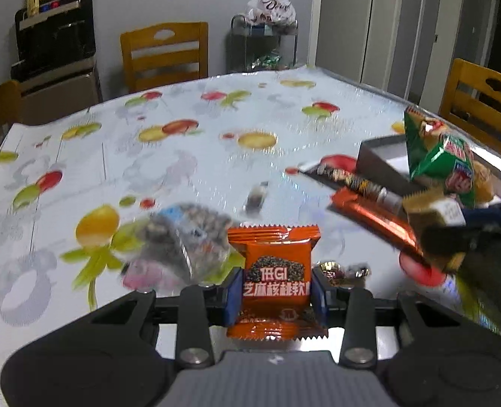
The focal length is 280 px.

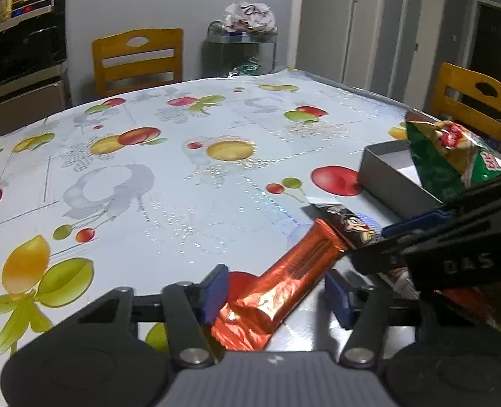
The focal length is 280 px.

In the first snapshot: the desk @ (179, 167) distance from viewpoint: 34 cm
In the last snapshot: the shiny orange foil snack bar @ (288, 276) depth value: 16 cm
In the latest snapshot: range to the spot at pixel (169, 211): 22 cm
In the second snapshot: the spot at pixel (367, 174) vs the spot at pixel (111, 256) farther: The spot at pixel (367, 174)
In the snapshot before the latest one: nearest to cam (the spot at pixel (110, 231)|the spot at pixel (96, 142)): The spot at pixel (110, 231)
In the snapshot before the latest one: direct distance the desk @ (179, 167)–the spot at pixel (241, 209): 11 cm
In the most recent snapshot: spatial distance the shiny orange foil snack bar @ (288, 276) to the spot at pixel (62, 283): 16 cm
